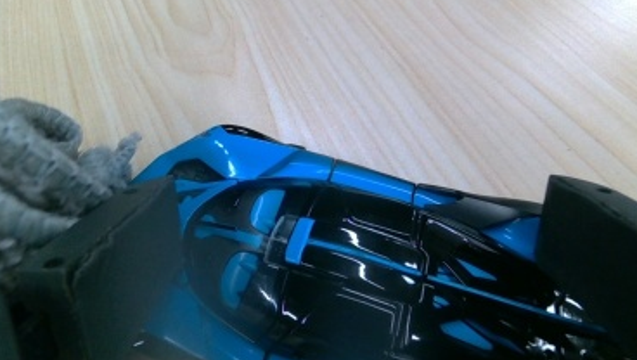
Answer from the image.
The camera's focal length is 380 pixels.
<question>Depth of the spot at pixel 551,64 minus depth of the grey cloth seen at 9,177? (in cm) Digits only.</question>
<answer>9.0</answer>
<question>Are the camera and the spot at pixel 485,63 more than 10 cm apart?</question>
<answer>Yep</answer>
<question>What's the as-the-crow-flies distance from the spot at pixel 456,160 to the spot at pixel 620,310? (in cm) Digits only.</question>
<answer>8.0</answer>
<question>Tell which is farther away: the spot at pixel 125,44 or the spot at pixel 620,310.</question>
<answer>spot at pixel 125,44</answer>
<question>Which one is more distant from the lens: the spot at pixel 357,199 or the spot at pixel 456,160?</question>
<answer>spot at pixel 456,160</answer>
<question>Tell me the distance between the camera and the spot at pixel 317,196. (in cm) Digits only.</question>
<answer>9.9</answer>
